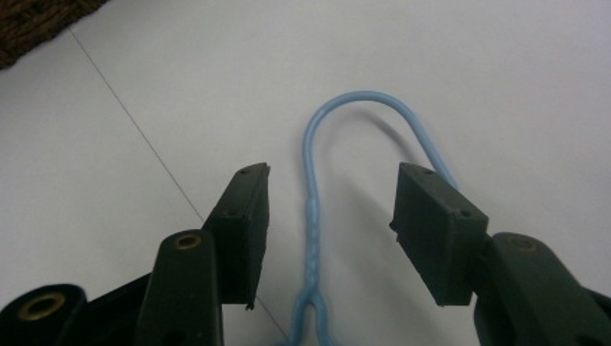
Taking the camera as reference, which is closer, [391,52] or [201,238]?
[201,238]

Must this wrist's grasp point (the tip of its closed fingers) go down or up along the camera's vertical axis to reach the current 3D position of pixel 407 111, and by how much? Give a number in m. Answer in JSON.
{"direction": "up", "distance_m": 0.034}

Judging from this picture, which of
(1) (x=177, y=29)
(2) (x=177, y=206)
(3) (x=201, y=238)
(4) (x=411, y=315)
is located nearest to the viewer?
(3) (x=201, y=238)

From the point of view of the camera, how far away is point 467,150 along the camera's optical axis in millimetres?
135

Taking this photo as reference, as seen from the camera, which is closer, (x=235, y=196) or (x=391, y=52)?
(x=235, y=196)

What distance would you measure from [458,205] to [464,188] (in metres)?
0.065

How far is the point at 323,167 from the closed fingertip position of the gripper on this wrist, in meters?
0.028

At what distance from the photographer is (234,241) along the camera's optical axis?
71 mm

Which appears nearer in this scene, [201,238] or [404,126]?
[201,238]

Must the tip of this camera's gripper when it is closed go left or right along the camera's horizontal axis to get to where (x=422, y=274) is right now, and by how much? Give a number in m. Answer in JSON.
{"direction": "right", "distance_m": 0.022}

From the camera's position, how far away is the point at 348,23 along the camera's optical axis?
6.43 inches

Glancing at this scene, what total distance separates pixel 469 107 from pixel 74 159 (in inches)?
7.43

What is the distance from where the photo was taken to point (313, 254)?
12.6 cm

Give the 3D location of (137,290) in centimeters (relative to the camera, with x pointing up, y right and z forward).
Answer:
(-2.4, -3.4, 6.4)

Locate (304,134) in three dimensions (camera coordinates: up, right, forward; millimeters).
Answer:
(17, 0, 144)

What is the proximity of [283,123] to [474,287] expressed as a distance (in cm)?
10.4

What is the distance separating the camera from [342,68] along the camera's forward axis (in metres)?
0.154

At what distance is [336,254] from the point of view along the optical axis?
126mm

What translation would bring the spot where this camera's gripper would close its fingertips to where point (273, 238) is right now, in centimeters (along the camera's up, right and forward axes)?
(-2.1, -2.2, 1.8)

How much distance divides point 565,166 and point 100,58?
232 millimetres

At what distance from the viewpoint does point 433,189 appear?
8.1 cm

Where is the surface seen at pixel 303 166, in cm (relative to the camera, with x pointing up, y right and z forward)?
(0.3, -0.1, 14.0)

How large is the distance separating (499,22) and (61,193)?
0.228 metres

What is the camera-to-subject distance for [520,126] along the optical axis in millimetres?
137

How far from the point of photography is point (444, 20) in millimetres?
158

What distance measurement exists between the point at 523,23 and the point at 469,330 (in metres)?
0.145

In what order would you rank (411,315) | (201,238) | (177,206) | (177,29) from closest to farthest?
(201,238) < (411,315) < (177,206) < (177,29)
